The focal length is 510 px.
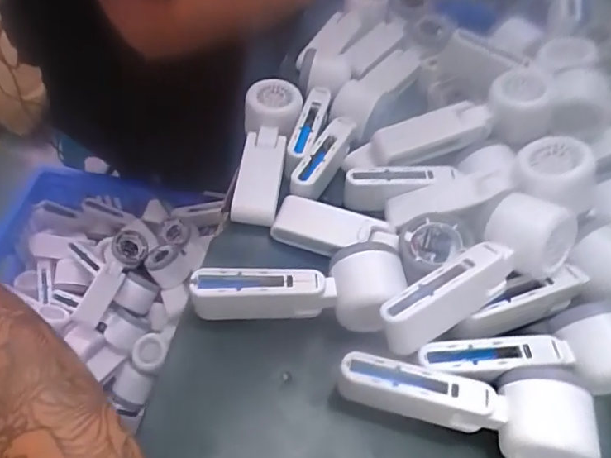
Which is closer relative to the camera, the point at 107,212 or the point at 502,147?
the point at 502,147

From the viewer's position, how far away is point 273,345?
1.292 feet

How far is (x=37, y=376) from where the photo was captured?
0.282m

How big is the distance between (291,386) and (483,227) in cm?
18.8

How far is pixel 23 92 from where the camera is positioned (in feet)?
2.874

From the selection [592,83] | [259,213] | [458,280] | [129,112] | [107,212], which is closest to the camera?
[458,280]

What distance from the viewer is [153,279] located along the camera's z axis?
76.3cm

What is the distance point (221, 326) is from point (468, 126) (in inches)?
11.13

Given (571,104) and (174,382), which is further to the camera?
(571,104)

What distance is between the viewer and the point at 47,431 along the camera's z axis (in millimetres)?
266

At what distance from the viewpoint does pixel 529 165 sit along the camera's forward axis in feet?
1.347

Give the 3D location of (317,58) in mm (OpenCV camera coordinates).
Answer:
(12, -166, 501)

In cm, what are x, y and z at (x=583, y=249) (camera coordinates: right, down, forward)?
(22.1, 1.6, 42.7)

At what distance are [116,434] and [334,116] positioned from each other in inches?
13.36

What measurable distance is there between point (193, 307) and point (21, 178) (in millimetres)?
1219

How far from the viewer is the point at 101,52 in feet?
2.079

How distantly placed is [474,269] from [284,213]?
16.2cm

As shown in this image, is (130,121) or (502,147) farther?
(130,121)

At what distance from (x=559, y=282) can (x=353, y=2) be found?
34.7 cm

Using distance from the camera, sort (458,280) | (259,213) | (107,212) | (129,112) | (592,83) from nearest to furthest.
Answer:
(458,280) < (259,213) < (592,83) < (129,112) < (107,212)

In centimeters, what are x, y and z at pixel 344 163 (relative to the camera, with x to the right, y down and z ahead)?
(3.7, -6.3, 49.6)

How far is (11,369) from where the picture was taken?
28.3 centimetres

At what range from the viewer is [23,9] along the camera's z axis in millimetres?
685
